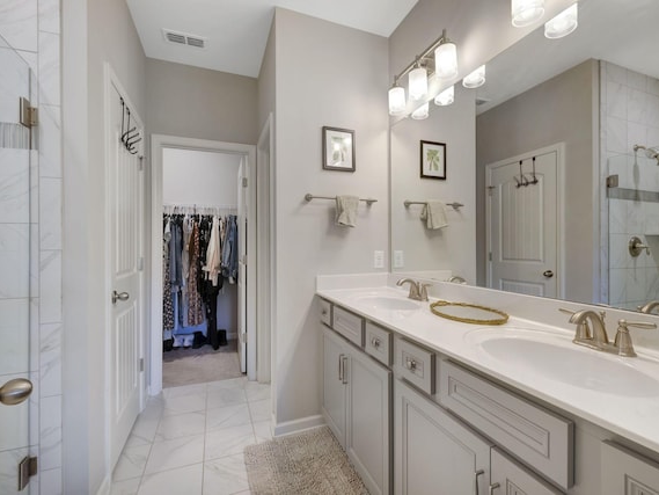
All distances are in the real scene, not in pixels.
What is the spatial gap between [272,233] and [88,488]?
149 cm

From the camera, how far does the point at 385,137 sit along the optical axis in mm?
2199

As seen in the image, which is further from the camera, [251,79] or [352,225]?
[251,79]

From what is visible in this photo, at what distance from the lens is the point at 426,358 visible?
3.42 feet

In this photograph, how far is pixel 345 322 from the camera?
5.44 ft

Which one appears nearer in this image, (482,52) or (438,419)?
(438,419)

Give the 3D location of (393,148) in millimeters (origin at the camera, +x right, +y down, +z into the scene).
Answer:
(450, -695, 2165)

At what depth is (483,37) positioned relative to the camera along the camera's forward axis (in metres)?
1.49

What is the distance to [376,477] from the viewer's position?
135 cm

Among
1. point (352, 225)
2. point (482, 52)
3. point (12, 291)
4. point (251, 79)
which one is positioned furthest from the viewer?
point (251, 79)

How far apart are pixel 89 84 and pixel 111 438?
1710mm

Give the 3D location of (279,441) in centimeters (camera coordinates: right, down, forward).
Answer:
(-31, 119, 190)

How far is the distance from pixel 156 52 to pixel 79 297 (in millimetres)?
2076

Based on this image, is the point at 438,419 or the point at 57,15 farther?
the point at 57,15

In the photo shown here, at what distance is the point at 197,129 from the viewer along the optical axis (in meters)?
2.58

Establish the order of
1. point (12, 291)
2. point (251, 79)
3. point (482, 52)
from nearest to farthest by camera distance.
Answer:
point (12, 291) → point (482, 52) → point (251, 79)

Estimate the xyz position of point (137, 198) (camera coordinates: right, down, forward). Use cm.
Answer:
(-135, -34, 216)

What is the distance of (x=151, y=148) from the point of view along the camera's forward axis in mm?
2438

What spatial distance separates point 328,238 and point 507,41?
53.3 inches

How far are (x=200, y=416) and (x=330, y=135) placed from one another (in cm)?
214

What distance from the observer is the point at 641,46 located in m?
0.97

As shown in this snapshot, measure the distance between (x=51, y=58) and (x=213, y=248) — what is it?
2.40 m

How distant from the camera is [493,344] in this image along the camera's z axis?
1.04 meters
